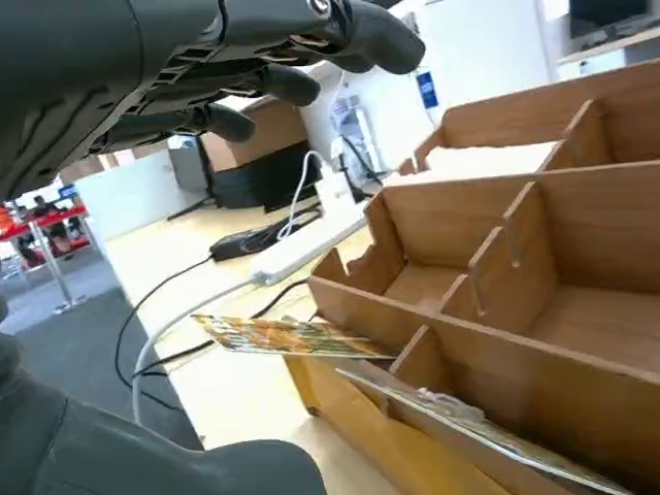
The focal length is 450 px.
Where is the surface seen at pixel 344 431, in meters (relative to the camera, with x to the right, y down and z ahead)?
(0.008, 0.097, 0.231)

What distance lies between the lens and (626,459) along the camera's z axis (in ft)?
0.399

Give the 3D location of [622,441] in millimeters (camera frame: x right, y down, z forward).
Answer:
(78, 52, 119)

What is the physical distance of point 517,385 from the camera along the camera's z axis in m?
0.143

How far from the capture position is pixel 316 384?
0.241 m

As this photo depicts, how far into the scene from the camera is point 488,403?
0.530 ft

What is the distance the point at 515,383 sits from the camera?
0.144 metres

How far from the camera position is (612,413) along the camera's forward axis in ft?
0.386

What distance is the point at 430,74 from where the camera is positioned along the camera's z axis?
1.956 ft

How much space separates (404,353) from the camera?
6.56 inches

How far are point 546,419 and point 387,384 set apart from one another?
1.98 inches

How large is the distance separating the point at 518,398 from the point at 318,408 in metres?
0.142
